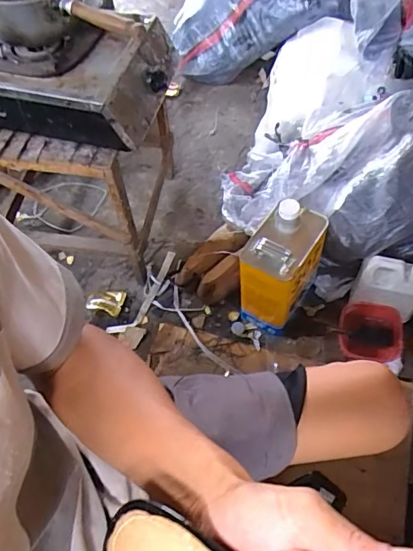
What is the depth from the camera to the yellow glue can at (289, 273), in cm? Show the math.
Edges: (311, 210), (245, 318)
Physical size parallel to the image plane ≈ 25.7 cm
Apparent size = √((311 - 245)² + (318 - 210)²) = 127 px
Focal length ≈ 470 px
Distance = focal length · physical size / apparent size = 470 · 25.7 / 127 = 95.1 cm
